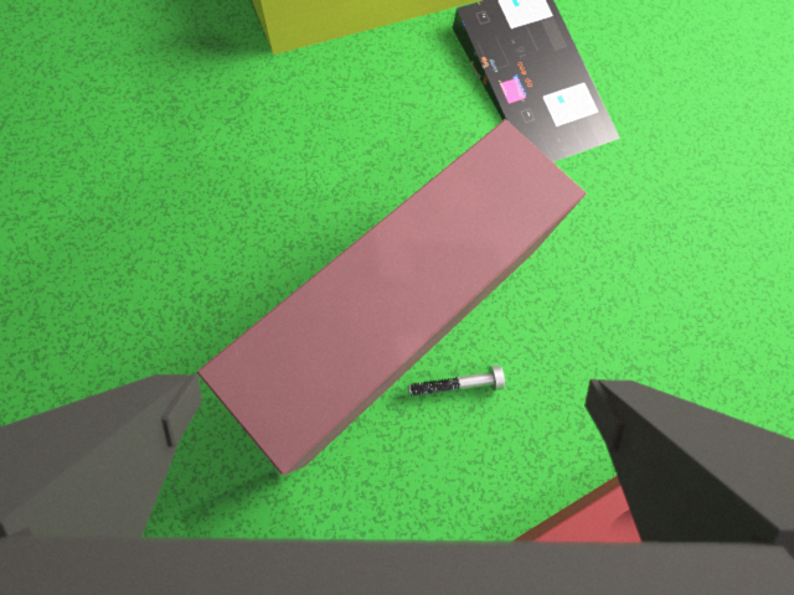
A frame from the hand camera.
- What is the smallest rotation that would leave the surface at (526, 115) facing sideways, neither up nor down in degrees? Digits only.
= 82
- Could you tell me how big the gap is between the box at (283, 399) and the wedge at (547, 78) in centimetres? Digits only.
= 3.4
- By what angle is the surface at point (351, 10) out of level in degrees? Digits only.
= 90
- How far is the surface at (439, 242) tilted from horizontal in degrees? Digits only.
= 0
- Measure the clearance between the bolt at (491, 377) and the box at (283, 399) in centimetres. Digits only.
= 0.5
